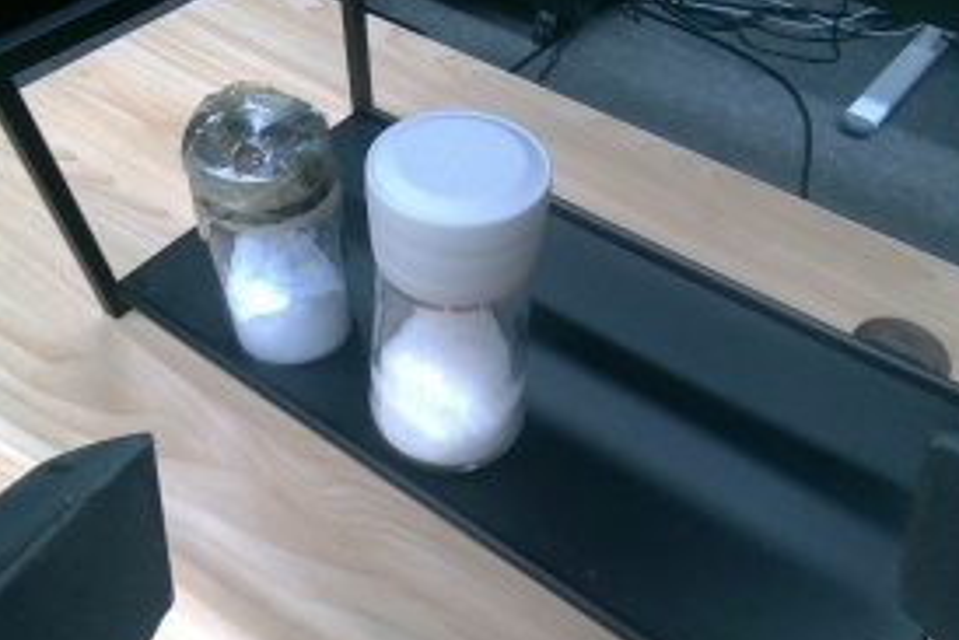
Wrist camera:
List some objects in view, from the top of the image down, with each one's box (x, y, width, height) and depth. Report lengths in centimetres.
1. white power strip: [840, 24, 108, 112]; 185.8 cm
2. glass salt shaker: [182, 84, 168, 280]; 27.6 cm
3. glass salt shaker: [364, 108, 189, 364]; 22.2 cm

